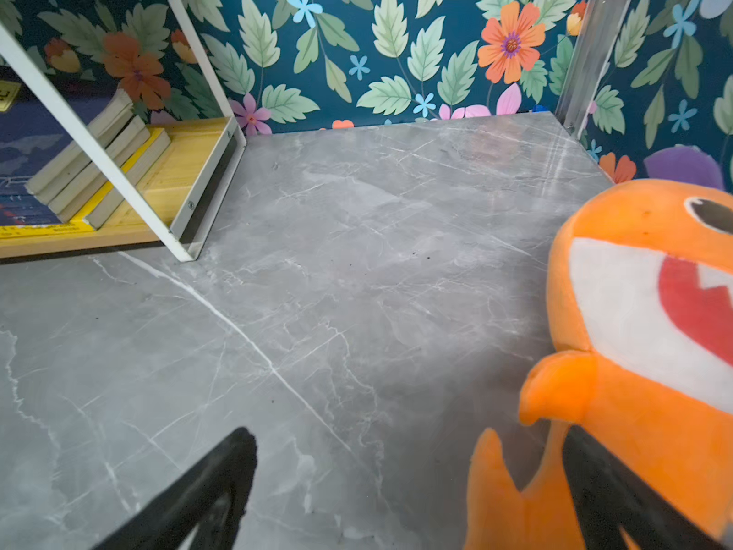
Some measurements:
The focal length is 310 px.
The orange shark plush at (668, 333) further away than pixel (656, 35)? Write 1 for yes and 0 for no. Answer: 0
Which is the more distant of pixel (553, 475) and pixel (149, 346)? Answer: Pixel (149, 346) is the farther one.
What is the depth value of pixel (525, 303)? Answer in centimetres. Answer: It's 22.5 cm away.
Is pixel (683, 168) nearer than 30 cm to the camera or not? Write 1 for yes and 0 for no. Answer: 1
